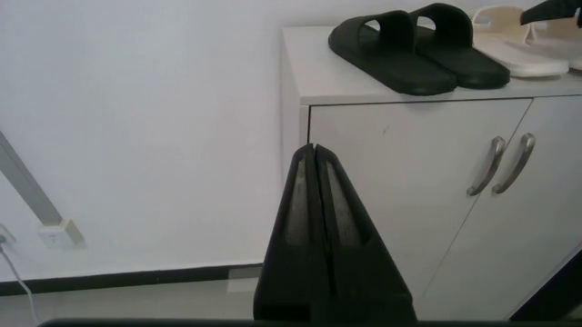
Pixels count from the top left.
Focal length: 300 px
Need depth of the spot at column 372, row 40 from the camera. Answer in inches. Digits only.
13.3
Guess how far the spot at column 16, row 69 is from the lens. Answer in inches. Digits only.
18.7
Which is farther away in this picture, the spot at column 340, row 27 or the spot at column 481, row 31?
spot at column 481, row 31
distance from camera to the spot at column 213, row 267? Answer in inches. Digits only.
32.6
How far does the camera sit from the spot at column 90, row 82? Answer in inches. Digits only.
19.5
